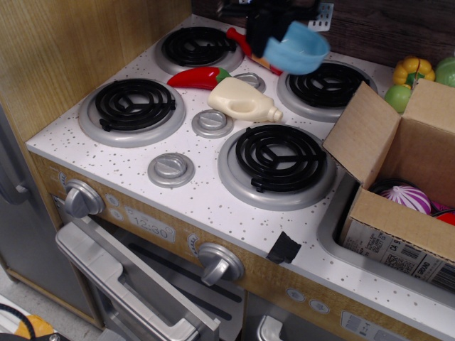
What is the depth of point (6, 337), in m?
0.27
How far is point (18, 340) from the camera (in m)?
0.27
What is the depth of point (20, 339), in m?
0.27
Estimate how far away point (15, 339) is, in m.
0.27
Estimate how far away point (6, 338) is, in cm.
26.8
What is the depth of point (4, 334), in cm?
27.0
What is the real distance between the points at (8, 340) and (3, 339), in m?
0.003
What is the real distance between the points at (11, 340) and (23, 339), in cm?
0.7
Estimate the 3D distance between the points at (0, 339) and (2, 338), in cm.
0.1
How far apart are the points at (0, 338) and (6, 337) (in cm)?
0.4
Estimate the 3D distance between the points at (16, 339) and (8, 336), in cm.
0.6
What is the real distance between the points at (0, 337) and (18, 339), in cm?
1.2
